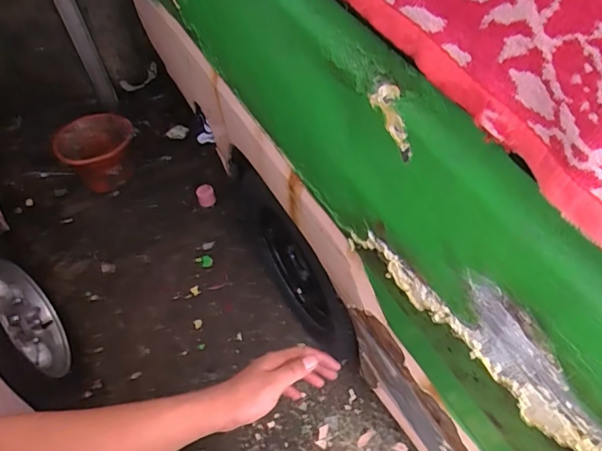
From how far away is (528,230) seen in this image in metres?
0.401

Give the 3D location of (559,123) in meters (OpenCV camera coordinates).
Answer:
(0.173, -0.068, 0.322)

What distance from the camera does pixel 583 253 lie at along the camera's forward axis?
36.5 cm

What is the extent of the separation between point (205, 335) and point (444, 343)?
95.5 centimetres

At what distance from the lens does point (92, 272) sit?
1.546 m

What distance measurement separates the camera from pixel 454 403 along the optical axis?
4.169 ft

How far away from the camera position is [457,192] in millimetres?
460

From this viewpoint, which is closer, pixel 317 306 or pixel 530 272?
pixel 530 272

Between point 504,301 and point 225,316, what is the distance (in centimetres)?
110.0

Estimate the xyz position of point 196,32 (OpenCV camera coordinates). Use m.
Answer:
(-0.199, -0.367, 0.915)

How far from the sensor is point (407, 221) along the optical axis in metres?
0.561

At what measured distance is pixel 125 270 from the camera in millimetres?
1523

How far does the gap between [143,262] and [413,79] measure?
1267mm

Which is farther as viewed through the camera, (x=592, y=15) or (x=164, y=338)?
(x=164, y=338)

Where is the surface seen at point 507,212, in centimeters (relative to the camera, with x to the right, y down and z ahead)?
(17.9, -1.1, 41.7)

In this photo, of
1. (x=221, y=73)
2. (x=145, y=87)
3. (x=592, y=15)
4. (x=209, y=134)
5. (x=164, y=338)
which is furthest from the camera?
(x=145, y=87)

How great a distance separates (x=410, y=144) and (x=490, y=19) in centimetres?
15.4

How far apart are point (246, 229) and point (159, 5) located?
0.725 m

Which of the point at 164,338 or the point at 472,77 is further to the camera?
the point at 164,338

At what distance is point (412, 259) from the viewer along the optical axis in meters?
0.589

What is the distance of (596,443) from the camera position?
438mm

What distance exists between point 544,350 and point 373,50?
331mm

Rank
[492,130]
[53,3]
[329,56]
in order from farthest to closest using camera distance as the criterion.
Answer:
[53,3] → [329,56] → [492,130]
